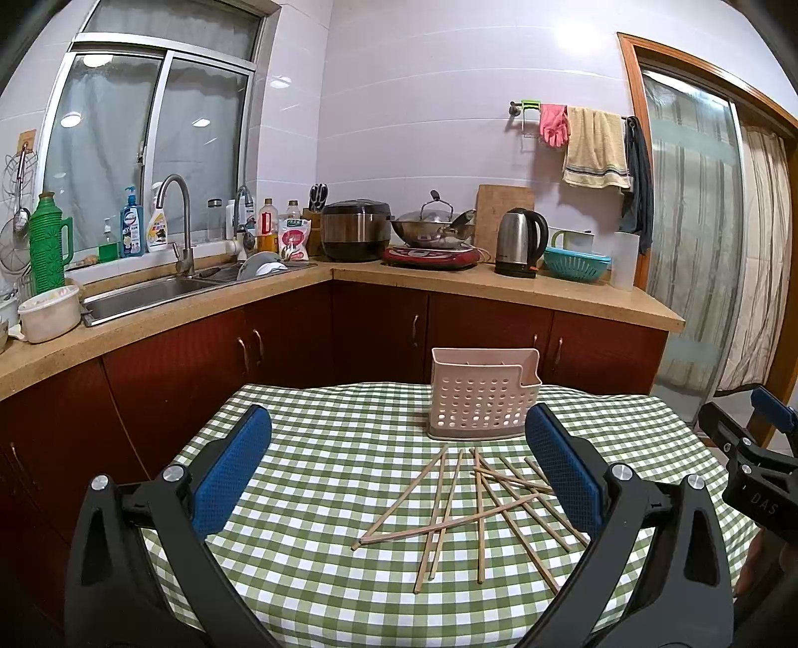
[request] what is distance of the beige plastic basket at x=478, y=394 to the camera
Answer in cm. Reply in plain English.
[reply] From the viewpoint of this photo, the beige plastic basket at x=478, y=394 is 46.4 cm away.
